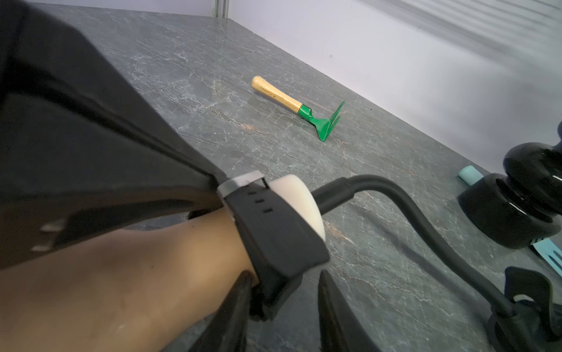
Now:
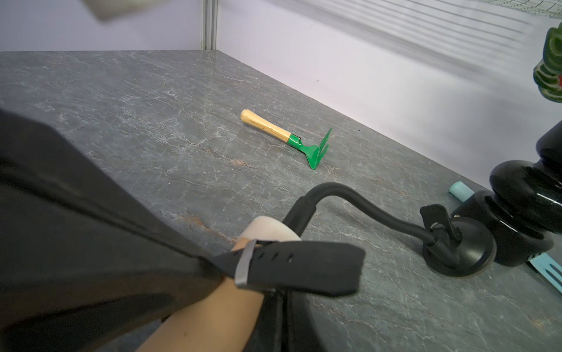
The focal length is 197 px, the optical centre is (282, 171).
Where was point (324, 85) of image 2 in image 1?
[338, 61]
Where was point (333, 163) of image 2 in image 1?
[343, 137]
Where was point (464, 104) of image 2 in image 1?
[484, 87]
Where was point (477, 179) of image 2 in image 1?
[486, 165]
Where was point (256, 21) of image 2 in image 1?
out of view
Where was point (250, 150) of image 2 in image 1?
[261, 117]
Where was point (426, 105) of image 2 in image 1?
[443, 87]
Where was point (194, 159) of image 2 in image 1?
[205, 119]
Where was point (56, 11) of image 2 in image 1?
out of view
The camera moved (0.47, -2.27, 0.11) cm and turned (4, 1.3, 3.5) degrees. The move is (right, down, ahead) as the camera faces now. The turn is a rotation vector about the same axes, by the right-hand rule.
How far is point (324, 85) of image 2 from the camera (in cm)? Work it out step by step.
Match in image 1: (338, 61)
Lens distortion: small, but non-square pixels can throw off triangulation
Estimated depth ≈ 53.9 cm
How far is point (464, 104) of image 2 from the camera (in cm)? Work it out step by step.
Match in image 1: (484, 87)
Lens distortion: small, but non-square pixels can throw off triangulation
Estimated depth ≈ 41.6 cm
